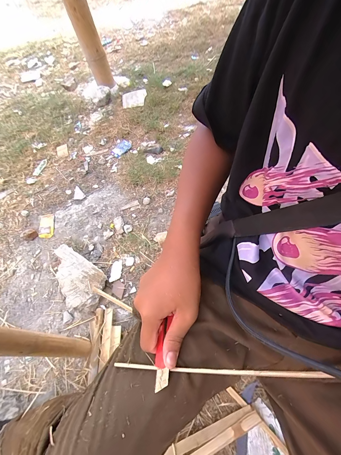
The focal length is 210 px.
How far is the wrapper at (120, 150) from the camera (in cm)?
113.1
